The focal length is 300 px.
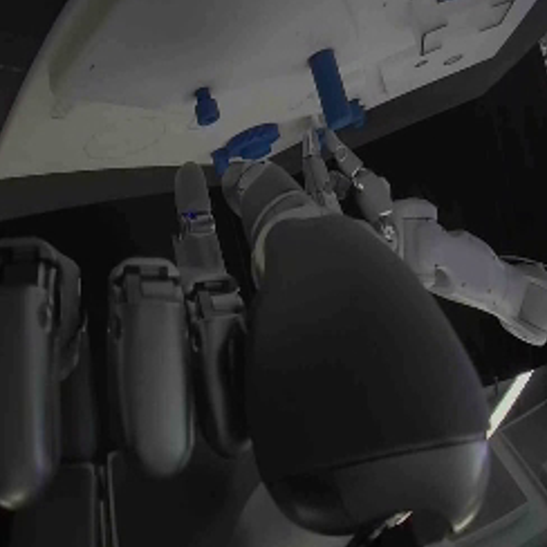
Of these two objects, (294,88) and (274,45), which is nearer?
(274,45)

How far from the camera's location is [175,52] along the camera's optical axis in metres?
0.107

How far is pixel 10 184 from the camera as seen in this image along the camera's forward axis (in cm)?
17.5

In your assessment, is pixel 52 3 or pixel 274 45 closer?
pixel 52 3

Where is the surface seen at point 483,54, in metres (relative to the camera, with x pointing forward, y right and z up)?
(0.284, 0.265, 0.210)

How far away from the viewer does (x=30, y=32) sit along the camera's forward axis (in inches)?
3.12

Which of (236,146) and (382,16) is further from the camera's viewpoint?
(236,146)

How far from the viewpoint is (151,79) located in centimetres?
11.7

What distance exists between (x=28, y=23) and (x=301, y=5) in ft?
0.371

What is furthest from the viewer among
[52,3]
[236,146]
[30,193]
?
[236,146]

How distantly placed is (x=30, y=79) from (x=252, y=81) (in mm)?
119

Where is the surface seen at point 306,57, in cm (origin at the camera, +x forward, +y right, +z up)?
(15.4, 1.9, 9.9)

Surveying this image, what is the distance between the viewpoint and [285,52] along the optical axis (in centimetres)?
14.2

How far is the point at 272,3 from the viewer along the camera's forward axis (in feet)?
0.330

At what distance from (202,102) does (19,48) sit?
0.306 feet

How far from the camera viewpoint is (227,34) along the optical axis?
0.110 metres

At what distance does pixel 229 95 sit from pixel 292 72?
4.0 cm

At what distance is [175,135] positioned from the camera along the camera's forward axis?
0.763 feet

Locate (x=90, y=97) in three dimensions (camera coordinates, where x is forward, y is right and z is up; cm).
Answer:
(10.6, -7.9, 5.9)

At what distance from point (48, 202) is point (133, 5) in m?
0.254

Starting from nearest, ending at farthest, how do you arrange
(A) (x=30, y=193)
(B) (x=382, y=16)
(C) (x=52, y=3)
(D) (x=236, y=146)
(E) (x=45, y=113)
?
(C) (x=52, y=3) < (E) (x=45, y=113) < (B) (x=382, y=16) < (A) (x=30, y=193) < (D) (x=236, y=146)

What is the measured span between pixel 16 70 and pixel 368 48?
0.749ft

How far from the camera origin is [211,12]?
3.64 inches
